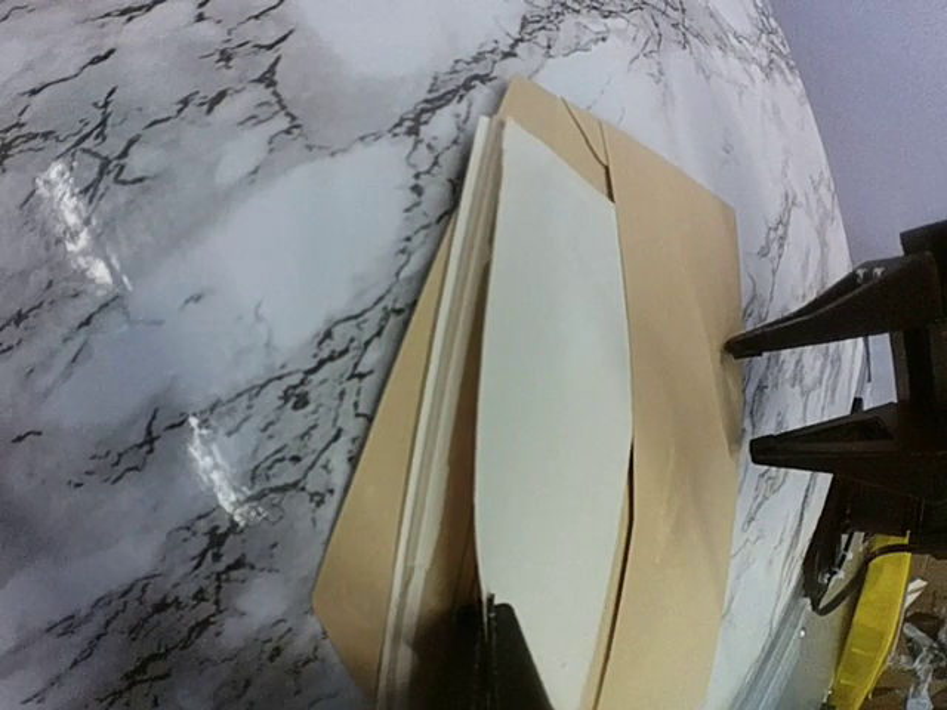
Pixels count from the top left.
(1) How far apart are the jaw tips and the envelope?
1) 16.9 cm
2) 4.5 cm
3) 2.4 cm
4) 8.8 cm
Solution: 4) 8.8 cm
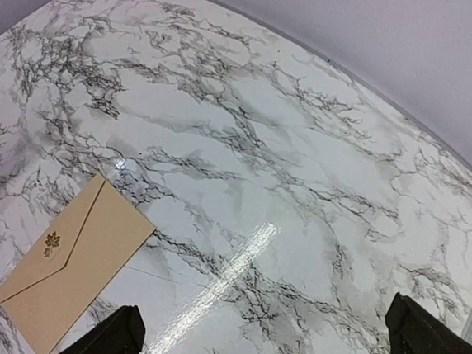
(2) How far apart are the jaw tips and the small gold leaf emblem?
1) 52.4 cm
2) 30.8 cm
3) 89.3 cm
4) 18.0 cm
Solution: 2) 30.8 cm
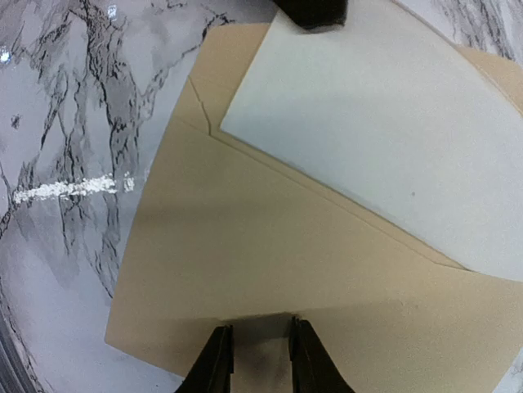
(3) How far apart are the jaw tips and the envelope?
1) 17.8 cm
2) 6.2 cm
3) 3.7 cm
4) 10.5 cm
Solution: 3) 3.7 cm
